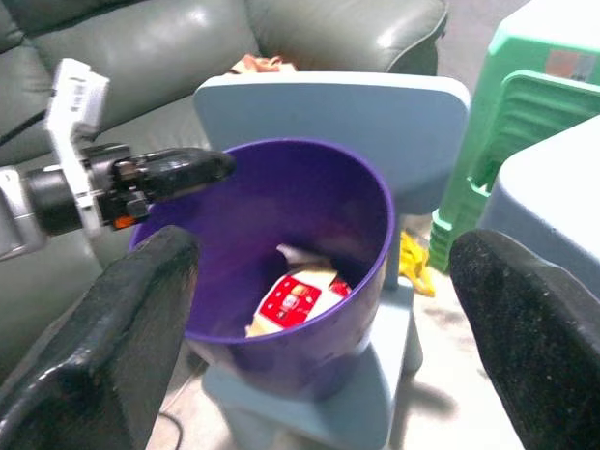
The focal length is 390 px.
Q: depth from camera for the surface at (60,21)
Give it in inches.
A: Around 36.4 inches.
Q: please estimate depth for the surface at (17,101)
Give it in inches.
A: Close to 36.2 inches.
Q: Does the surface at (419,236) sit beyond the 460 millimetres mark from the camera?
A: Yes.
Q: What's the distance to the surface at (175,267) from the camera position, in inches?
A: Depth: 3.2 inches.
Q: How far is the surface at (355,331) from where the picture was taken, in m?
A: That's 0.384 metres.
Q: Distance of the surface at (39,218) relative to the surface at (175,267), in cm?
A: Best guess: 22.6 centimetres.
